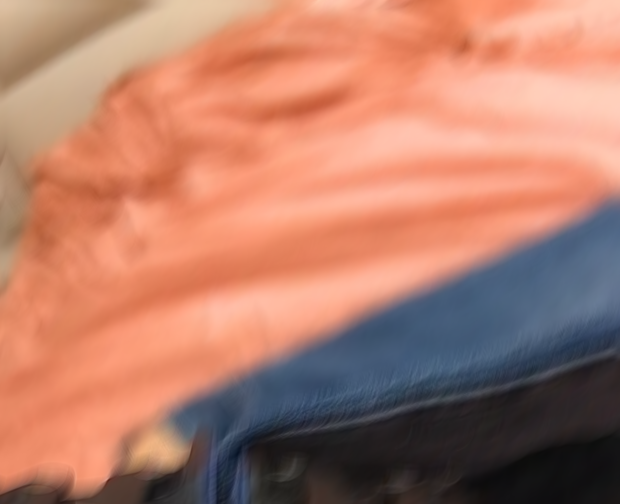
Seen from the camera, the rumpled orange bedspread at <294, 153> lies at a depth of 842 mm.
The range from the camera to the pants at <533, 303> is 426 mm.
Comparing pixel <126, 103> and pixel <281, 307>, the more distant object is pixel <126, 103>.
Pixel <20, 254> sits 1065 mm from the camera.
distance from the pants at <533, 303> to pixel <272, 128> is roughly 640 mm
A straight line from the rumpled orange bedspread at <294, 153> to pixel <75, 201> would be 478 mm long.
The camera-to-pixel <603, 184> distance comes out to 523 mm.
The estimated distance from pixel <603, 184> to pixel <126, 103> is 917 mm.
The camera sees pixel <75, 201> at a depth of 984 mm.
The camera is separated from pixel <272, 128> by 943 mm.
